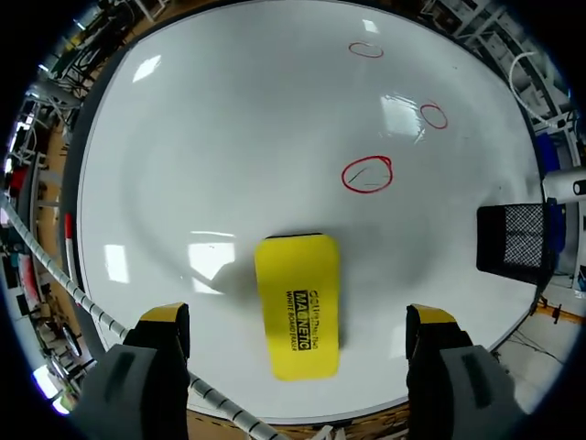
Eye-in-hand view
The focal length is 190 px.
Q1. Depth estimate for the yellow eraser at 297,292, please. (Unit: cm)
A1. 11.0 centimetres.

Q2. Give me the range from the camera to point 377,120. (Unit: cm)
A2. 13.8 centimetres.

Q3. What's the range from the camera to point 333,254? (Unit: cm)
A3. 11.1 centimetres.

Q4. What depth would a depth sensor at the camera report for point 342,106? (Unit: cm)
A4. 13.7 centimetres.

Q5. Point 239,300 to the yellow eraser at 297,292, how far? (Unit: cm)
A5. 5.4 centimetres.

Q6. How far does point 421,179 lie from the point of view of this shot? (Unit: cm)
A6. 13.9 centimetres.

